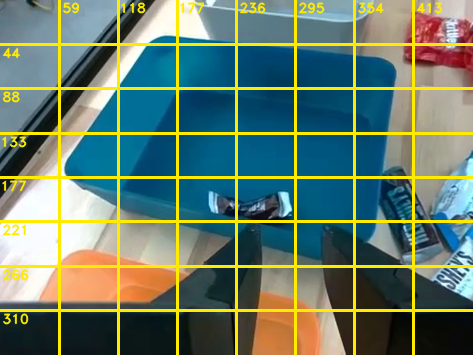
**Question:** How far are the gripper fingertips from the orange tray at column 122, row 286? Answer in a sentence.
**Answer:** The gap is 22.2 cm.

